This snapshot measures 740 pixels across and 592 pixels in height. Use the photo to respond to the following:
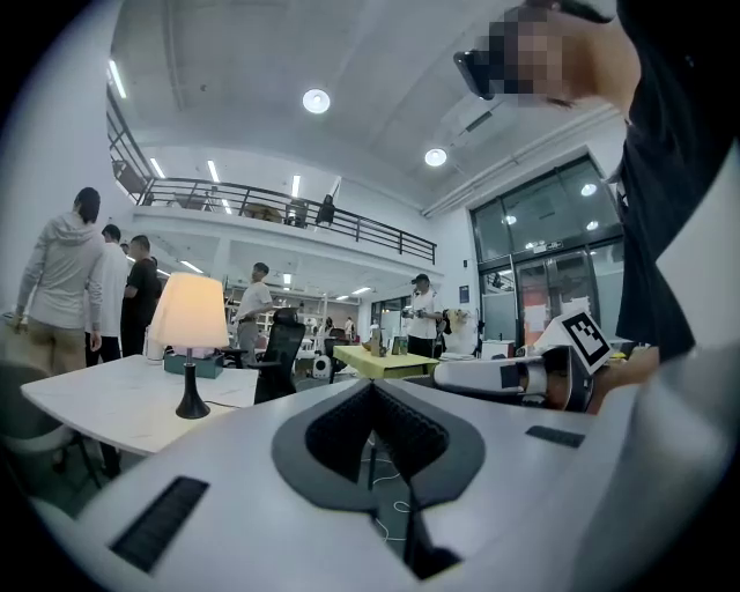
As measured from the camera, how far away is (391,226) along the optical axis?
4600 mm

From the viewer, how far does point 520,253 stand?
315.6 cm

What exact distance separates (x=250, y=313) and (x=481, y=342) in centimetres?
430.1

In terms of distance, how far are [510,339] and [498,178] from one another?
3.869 m

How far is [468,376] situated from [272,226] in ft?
11.817

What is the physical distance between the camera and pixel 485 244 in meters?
4.099

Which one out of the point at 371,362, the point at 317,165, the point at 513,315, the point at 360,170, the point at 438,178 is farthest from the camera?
the point at 438,178

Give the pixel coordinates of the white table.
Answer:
(104,405)

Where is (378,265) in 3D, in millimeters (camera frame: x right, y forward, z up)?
(189, 3966, 685)

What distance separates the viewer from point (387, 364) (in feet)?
4.335

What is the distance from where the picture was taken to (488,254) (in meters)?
3.980

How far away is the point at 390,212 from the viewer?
4679 millimetres

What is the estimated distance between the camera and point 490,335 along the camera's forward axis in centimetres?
364.6

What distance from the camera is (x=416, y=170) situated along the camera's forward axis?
15.144ft

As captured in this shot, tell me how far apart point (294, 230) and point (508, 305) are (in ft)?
15.772

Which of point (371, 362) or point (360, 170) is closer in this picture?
point (371, 362)

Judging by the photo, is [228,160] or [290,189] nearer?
[228,160]

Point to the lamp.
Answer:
(189,318)

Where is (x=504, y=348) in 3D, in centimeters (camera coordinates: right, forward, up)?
(266.5, 290.9, -106.3)
